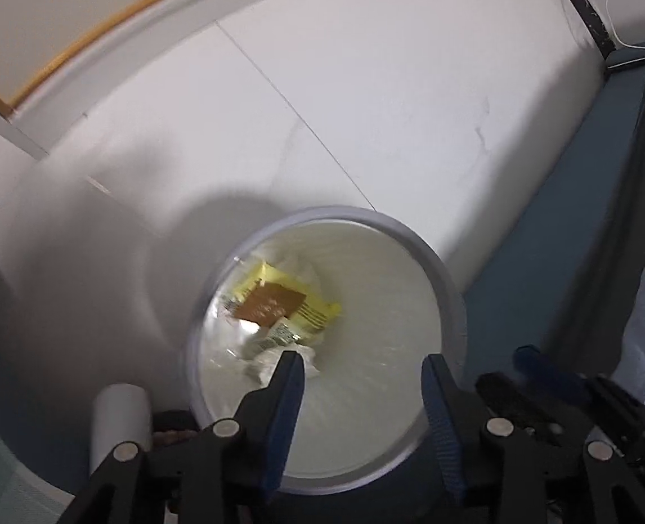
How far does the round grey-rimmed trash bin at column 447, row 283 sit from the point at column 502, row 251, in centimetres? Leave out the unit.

32.0

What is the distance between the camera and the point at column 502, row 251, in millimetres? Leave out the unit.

503

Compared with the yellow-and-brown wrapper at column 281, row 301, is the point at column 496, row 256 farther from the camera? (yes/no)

Yes

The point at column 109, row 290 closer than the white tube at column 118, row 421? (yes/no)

No

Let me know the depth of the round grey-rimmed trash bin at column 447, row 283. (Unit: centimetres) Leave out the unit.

25.1

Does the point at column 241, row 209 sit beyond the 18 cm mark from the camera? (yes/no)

Yes

